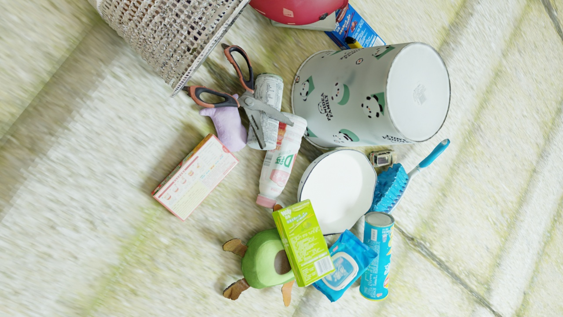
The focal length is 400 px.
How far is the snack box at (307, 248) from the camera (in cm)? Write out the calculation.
Edges: (289, 206), (316, 281)
True size across the line of sight: about 16.0 cm
Apparent size = sqrt((316 - 289)^2 + (281 - 206)^2) = 80 px
Depth = focal length * true size / apparent size = 400 * 16.0 / 80 = 80.0 cm
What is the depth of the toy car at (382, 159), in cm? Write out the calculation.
Edges: (369, 160), (396, 156)
True size across the line of sight: about 6.9 cm
Apparent size = sqrt((396 - 369)^2 + (160 - 156)^2) = 27 px
Depth = focal length * true size / apparent size = 400 * 6.9 / 27 = 102.2 cm
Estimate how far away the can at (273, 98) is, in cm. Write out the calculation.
Edges: (270, 73), (260, 149)
True size across the line of sight: about 15.3 cm
Apparent size = sqrt((270 - 260)^2 + (149 - 73)^2) = 77 px
Depth = focal length * true size / apparent size = 400 * 15.3 / 77 = 79.5 cm
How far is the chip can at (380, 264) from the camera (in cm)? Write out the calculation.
Edges: (379, 211), (373, 301)
True size across the line of sight: about 21.6 cm
Apparent size = sqrt((379 - 373)^2 + (301 - 211)^2) = 90 px
Depth = focal length * true size / apparent size = 400 * 21.6 / 90 = 96.0 cm
